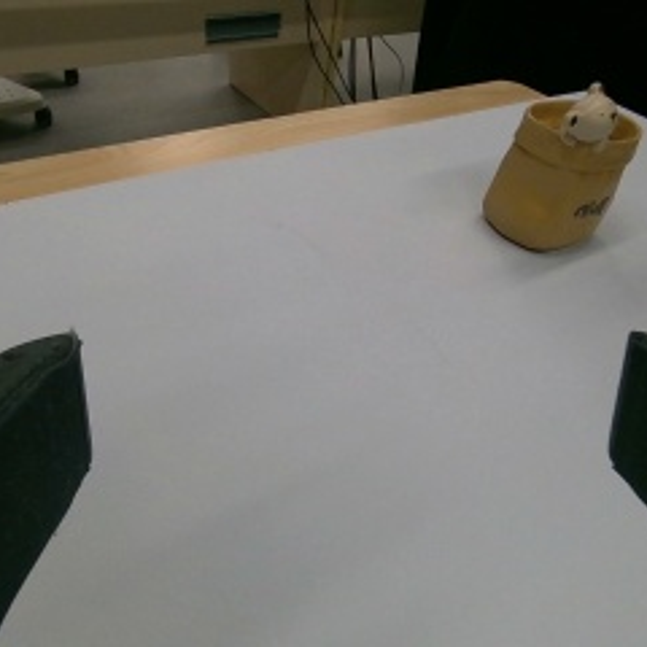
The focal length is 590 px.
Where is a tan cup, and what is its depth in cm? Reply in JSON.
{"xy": [548, 198], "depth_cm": 36.6}
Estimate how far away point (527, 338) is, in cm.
32.5
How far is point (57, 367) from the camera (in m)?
0.08
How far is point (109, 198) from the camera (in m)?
0.40
